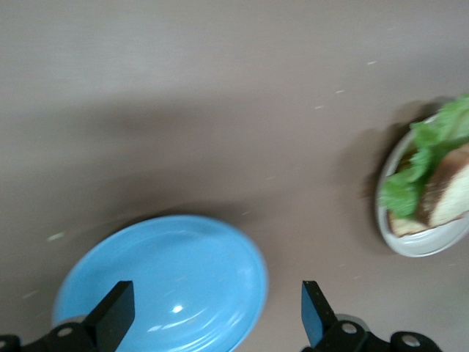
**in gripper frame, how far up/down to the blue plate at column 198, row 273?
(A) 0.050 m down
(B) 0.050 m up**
A

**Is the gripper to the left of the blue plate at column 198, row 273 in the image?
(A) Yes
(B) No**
B

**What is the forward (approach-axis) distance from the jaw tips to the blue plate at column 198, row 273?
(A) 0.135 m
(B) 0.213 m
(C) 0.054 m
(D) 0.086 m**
A

